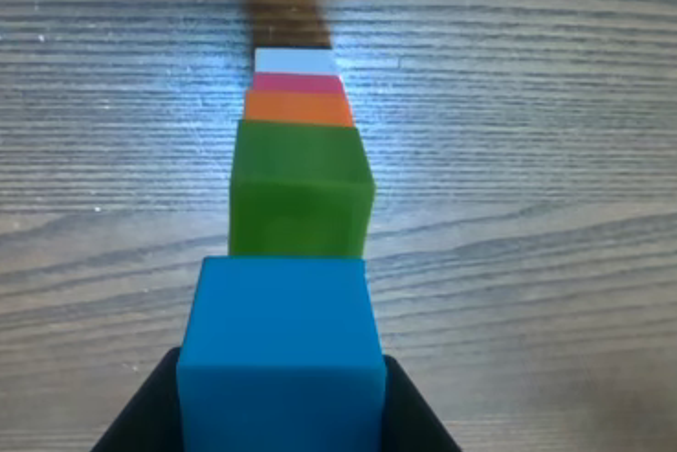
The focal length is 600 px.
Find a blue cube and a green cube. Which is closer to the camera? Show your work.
Blue cube: at (279, 366), depth: about 7.6 cm
Green cube: at (301, 184), depth: about 11.5 cm
Compare the depths: 7.6 < 11.5
Answer: blue cube
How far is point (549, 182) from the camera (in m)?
0.228
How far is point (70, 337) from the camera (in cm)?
25.7
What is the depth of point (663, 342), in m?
0.271
